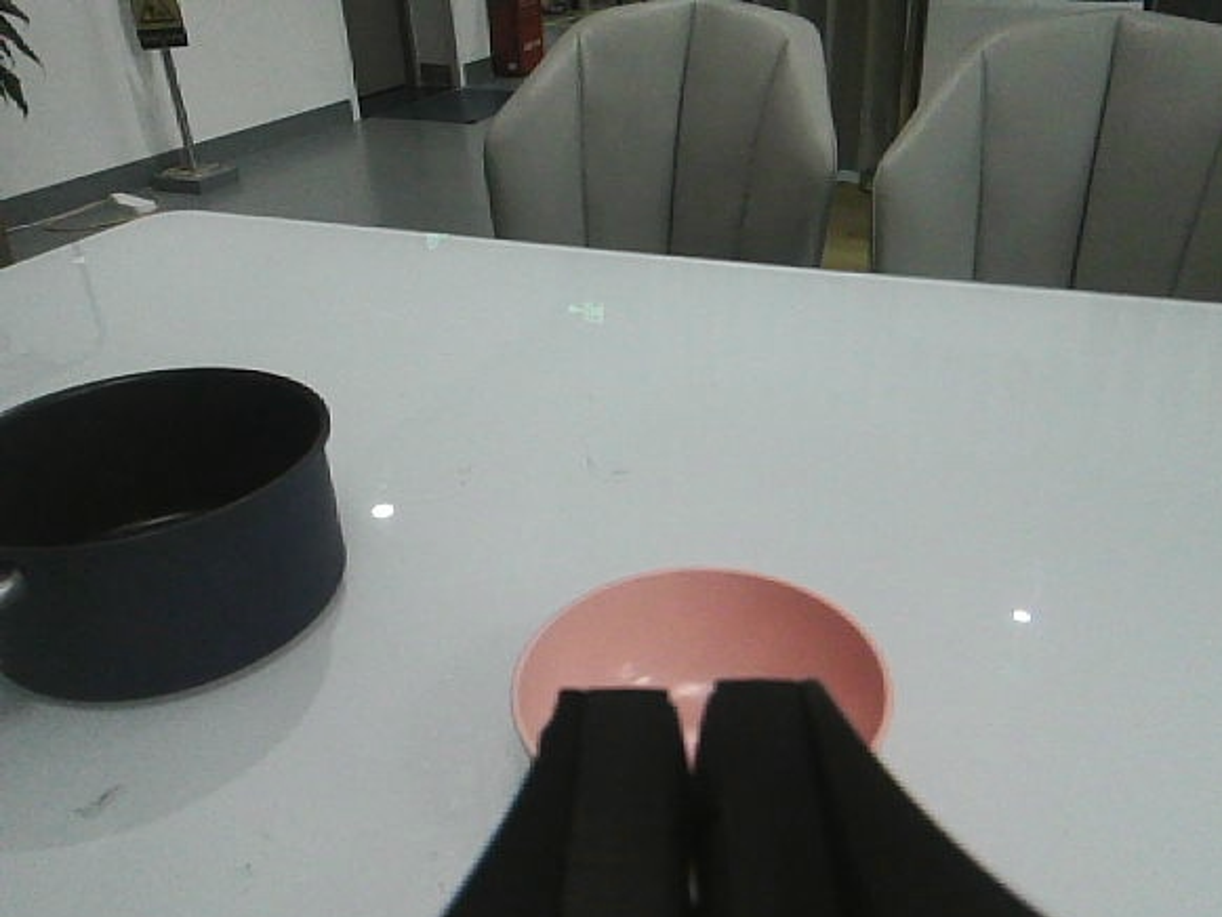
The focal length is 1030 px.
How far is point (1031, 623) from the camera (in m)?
0.485
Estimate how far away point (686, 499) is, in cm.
58.8
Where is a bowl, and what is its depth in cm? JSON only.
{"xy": [684, 629], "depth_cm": 42.3}
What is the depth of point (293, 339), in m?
0.802
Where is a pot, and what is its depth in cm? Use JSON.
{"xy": [171, 526], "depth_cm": 40.6}
